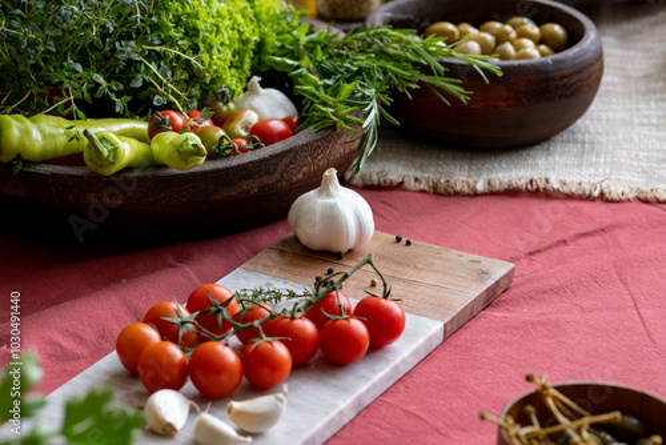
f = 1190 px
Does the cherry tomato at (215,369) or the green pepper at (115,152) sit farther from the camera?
green pepper

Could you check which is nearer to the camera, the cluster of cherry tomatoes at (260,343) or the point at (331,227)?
cluster of cherry tomatoes at (260,343)

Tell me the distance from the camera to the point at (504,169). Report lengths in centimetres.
96.2

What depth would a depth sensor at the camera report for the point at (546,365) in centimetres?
72.1

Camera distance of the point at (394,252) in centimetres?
82.2

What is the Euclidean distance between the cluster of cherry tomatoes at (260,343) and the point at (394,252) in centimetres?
17.6

